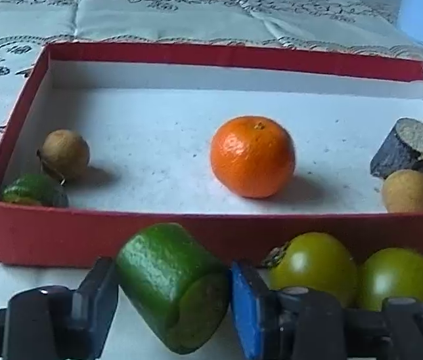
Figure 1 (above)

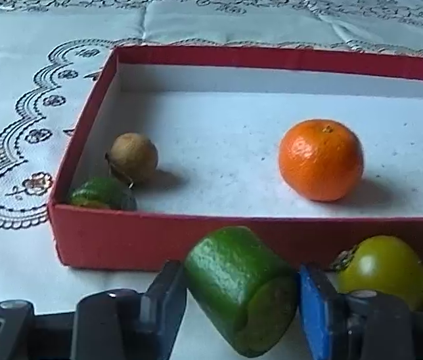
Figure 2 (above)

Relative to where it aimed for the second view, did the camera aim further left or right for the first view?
Right
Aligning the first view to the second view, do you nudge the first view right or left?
Right
